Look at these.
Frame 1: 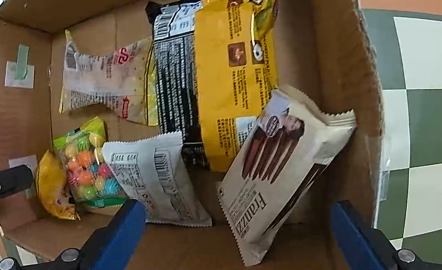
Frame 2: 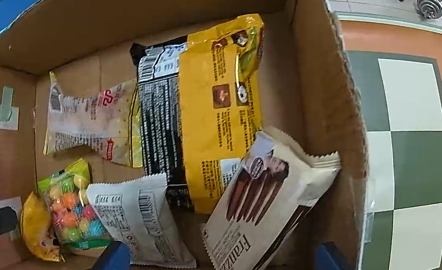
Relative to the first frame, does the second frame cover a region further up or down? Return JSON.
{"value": "up"}

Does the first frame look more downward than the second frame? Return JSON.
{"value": "yes"}

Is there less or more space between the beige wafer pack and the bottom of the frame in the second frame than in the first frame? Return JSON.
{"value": "less"}

